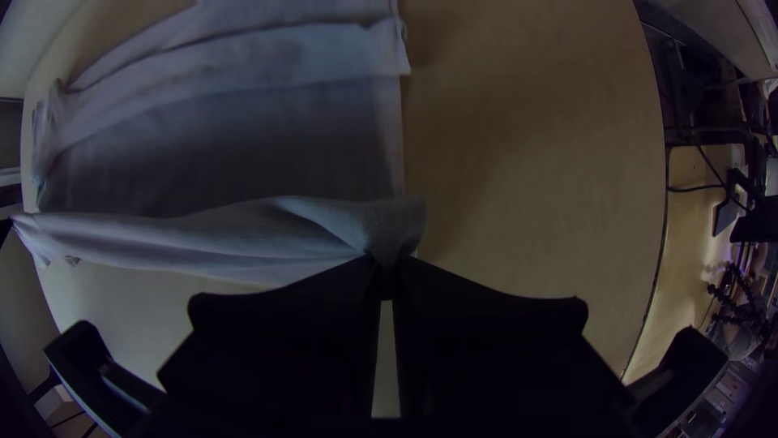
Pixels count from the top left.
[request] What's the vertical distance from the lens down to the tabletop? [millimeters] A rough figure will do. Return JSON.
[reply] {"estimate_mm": 181}
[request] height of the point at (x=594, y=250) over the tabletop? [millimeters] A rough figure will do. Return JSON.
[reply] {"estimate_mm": 0}
